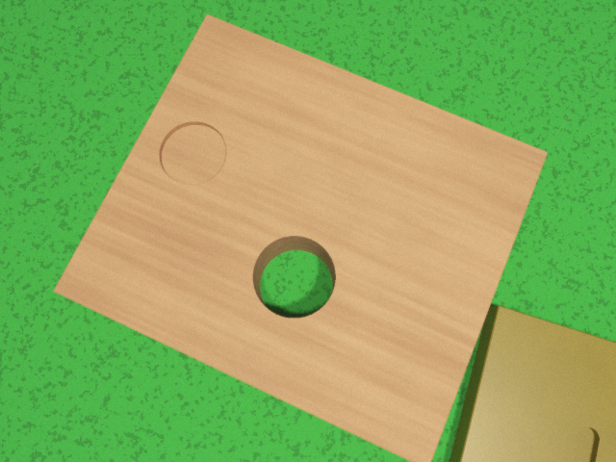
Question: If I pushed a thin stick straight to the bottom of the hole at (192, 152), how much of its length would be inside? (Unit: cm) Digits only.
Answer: 0.4

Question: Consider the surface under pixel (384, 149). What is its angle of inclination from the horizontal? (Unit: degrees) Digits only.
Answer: 0

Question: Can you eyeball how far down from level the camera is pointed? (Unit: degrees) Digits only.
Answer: 77

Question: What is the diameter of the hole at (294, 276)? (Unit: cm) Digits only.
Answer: 3.6

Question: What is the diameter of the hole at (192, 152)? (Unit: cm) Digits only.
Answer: 3.1

